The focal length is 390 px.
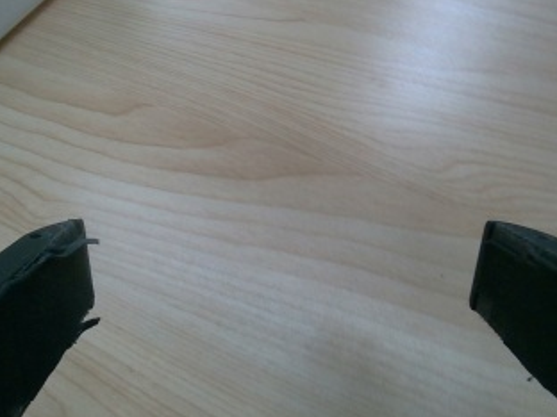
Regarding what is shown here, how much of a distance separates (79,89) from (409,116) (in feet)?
0.550

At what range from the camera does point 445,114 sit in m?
0.197

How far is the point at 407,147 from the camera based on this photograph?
0.186 meters

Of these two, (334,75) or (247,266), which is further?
(334,75)

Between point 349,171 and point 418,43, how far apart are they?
4.00 inches

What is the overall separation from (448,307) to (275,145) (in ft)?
0.323

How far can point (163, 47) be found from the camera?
213 mm

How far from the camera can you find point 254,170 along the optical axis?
174 millimetres

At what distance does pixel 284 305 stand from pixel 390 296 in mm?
40

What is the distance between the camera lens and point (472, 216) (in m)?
0.169

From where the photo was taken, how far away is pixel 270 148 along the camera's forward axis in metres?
0.181

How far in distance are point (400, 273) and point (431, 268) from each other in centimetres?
1.2

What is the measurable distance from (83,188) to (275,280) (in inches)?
3.69

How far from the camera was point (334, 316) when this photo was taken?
144 mm

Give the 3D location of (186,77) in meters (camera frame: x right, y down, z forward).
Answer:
(-0.049, -0.069, 0.201)

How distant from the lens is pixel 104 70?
201 mm

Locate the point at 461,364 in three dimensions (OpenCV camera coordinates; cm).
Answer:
(6.3, 5.4, 13.8)

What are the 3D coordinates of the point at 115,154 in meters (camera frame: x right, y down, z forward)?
(-0.076, -0.025, 0.175)

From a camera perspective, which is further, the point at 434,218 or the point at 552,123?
the point at 552,123

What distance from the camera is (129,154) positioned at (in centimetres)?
17.5

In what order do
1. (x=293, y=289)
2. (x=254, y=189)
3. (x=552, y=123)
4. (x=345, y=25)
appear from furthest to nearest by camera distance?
(x=345, y=25), (x=552, y=123), (x=254, y=189), (x=293, y=289)

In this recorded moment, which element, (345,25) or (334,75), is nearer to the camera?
(334,75)

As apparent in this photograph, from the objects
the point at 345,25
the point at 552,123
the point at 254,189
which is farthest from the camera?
the point at 345,25
